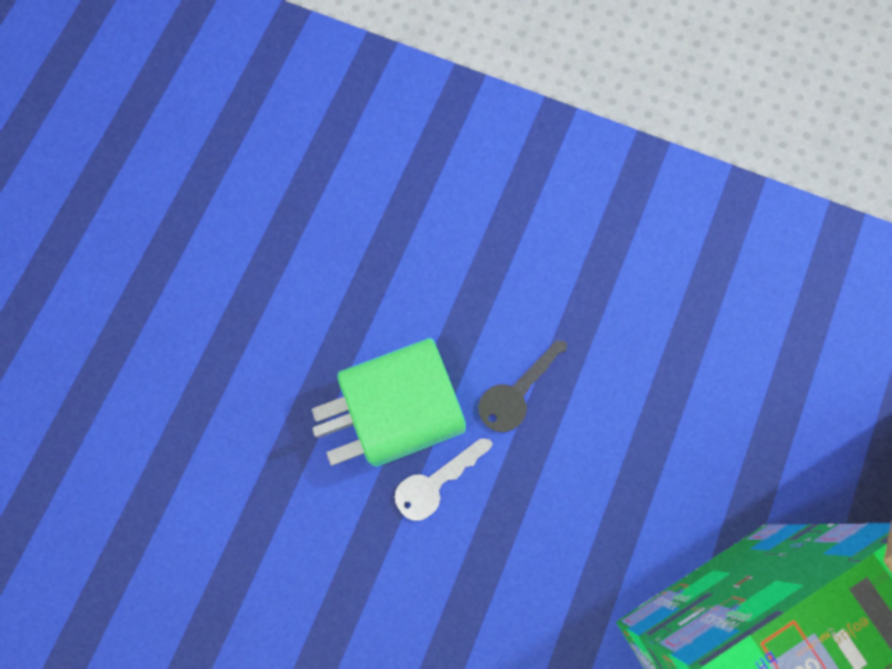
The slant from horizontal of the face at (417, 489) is 0°.
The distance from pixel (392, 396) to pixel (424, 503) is 57 millimeters.
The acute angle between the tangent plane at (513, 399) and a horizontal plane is 1°.
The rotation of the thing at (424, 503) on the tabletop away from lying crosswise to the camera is 37°.
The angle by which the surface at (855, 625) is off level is 0°.
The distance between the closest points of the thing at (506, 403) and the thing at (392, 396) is 9 millimeters.
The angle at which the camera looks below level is 76°.
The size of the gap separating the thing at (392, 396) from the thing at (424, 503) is 7 millimeters.
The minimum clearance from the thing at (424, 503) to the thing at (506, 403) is 5 millimeters.
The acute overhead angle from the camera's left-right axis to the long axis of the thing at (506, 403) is 37°.
